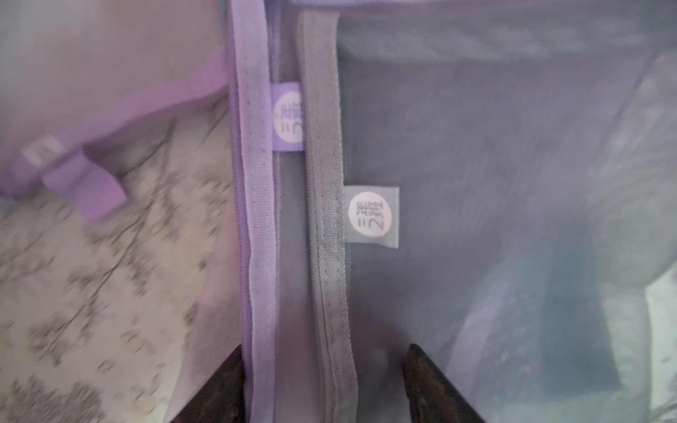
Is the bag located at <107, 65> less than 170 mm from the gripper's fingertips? Yes.
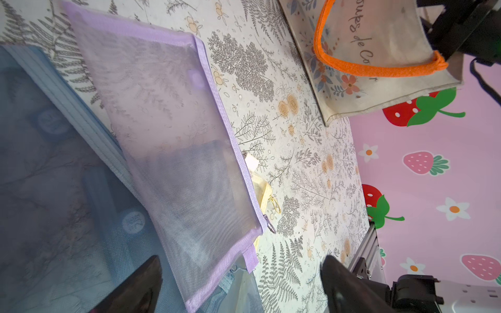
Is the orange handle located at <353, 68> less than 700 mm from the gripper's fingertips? Yes.
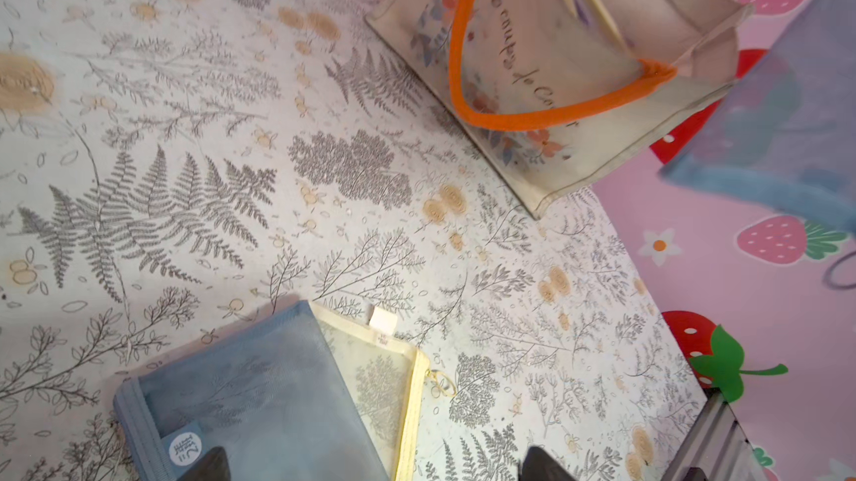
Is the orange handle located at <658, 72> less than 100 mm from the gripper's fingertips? No.
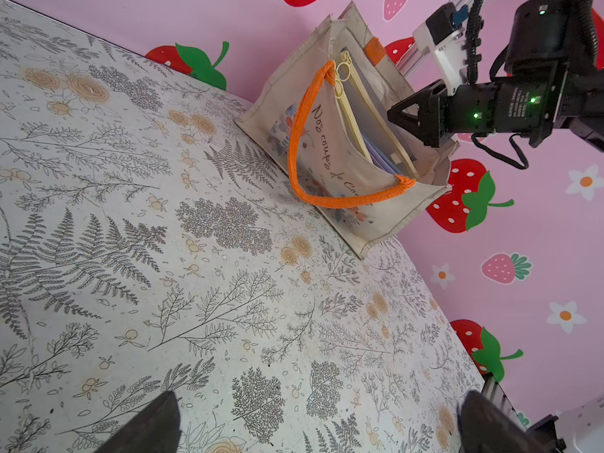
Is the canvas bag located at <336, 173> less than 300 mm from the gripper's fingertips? No.
